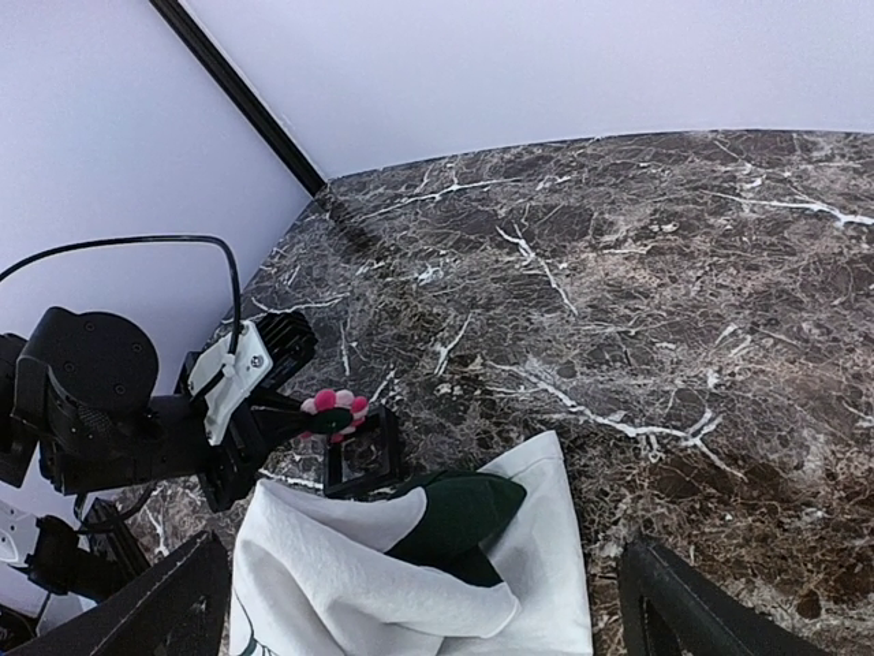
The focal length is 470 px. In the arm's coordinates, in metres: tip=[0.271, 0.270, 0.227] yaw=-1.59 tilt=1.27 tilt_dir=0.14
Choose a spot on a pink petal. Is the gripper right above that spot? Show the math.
Pink petal: at (325, 399)
Spot straight below the gripper: (588, 636)
Error right in the picture ~ -0.162 m
Error up in the picture ~ 0.188 m
Picture right, in the arm's axes = (cos(yaw), sin(yaw)) = (cos(-1.59), sin(-1.59)) = (-0.019, -1.000)
Picture up, in the arm's axes = (-sin(yaw), cos(yaw)) = (1.000, -0.019)
Move = error right * picture right + error up * picture up = -0.162 * (-0.019, -1.000) + 0.188 * (1.000, -0.019) = (0.191, 0.158) m
Goal = tip + move = (0.271, 0.270) + (0.191, 0.158) = (0.462, 0.428) m
Length of the move = sqrt(0.191**2 + 0.158**2) = 0.248 m
Lined up (within 0.02 m)? 0.248 >= 0.02, so no
